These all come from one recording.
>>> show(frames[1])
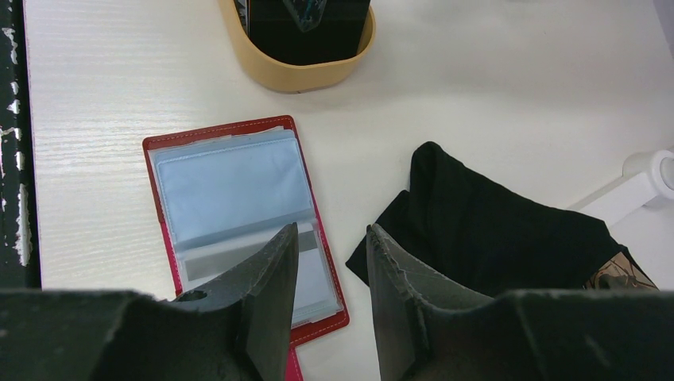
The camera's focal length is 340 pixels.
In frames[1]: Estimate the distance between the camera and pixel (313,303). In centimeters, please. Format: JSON {"answer_cm": 23}
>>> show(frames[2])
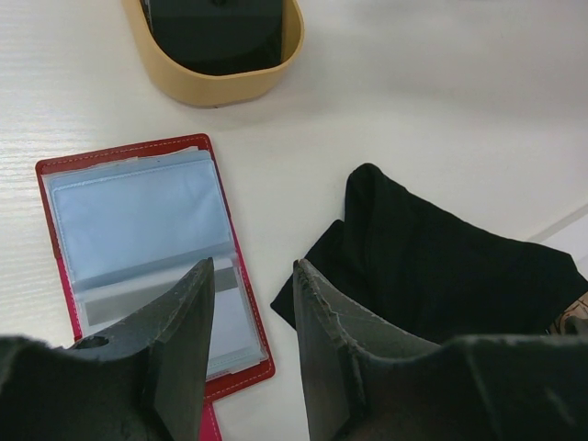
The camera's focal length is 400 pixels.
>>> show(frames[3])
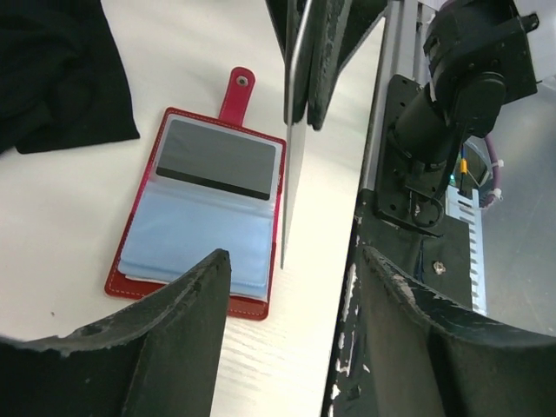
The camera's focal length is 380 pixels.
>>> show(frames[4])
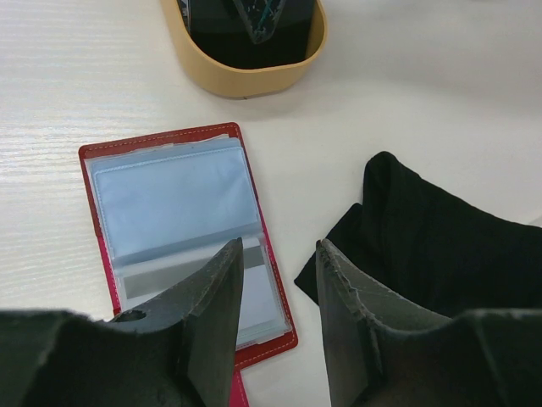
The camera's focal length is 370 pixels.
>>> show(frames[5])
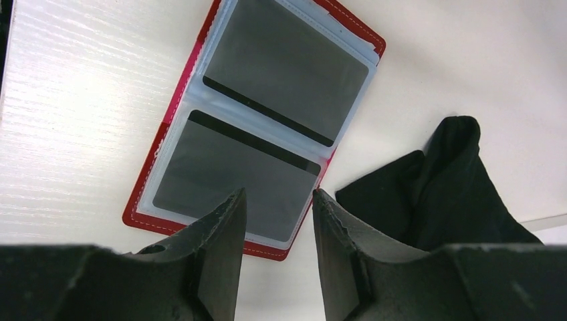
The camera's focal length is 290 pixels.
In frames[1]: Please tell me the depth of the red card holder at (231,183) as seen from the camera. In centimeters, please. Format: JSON {"answer_cm": 23}
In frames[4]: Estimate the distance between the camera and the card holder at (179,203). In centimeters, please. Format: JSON {"answer_cm": 23}
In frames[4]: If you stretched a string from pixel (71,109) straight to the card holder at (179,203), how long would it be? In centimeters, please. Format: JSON {"answer_cm": 9}
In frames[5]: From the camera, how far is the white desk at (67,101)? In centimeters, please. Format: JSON {"answer_cm": 13}
